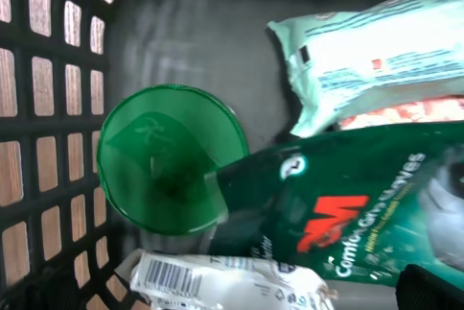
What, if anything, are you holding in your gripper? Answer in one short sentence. The gripper isn't holding anything.
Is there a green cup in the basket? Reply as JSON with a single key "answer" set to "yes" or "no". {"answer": "yes"}
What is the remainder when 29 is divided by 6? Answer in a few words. The remainder is 5.
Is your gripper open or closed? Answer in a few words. It is open.
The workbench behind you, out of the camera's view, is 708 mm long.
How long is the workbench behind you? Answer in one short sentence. The workbench is 708 mm long.
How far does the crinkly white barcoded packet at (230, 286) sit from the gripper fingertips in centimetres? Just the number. 7.6
